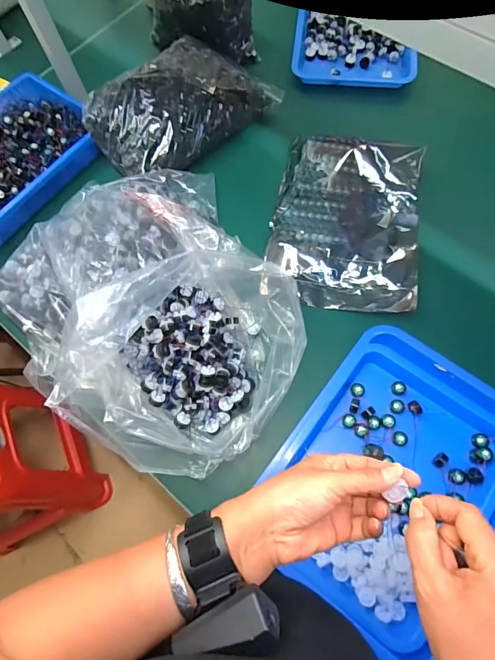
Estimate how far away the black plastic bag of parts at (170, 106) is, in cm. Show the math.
Edges: (104, 156), (237, 64)
True span: about 31.6 cm
Span in pixels = sqrt((237 - 104)^2 + (156 - 64)^2) = 162 px
Focal length: about 400 px
Depth = focal length * true span / span in pixels = 400 * 31.6 / 162 = 78.0 cm
